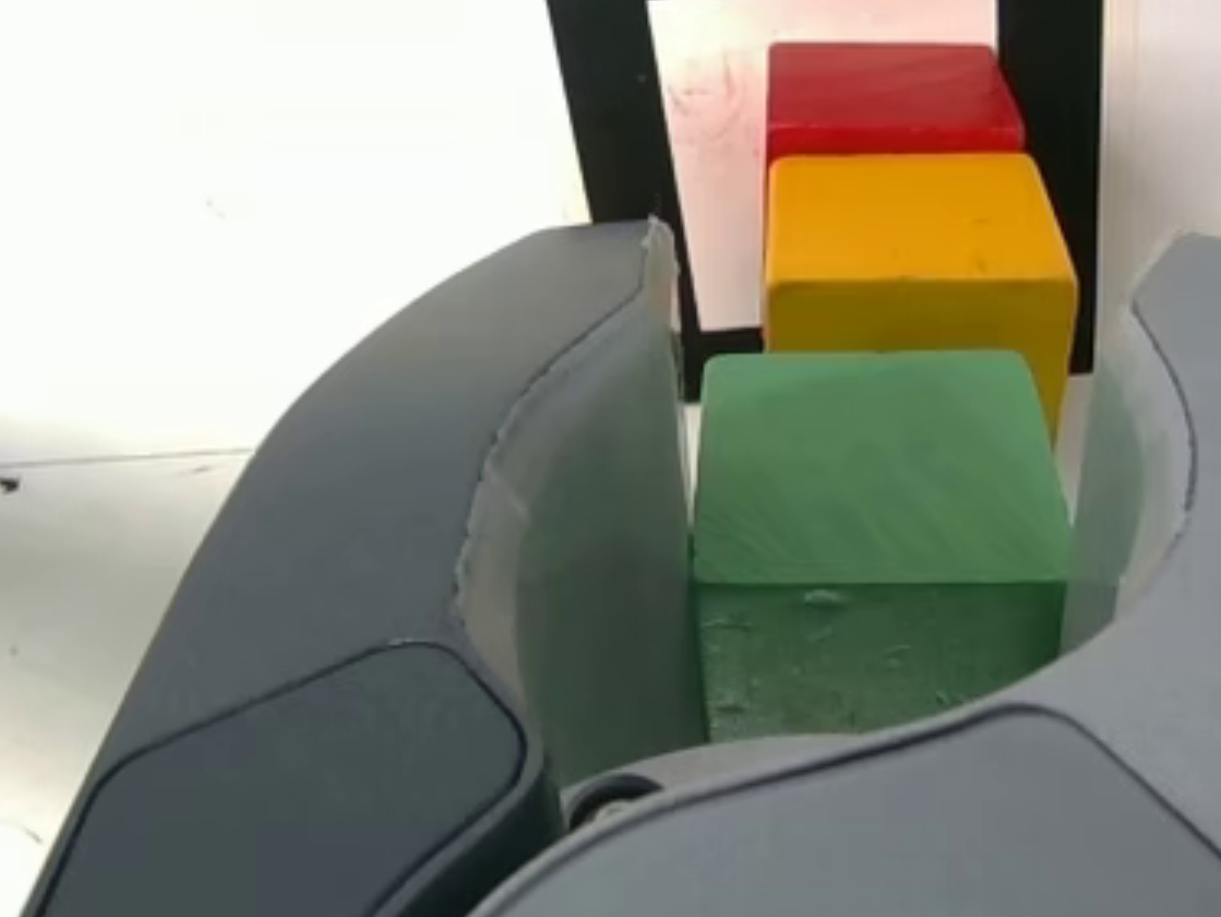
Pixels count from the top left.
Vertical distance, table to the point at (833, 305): 0.074 meters.
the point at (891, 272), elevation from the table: 0.073 meters.
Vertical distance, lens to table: 0.225 meters.
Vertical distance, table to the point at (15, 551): 0.000 meters.
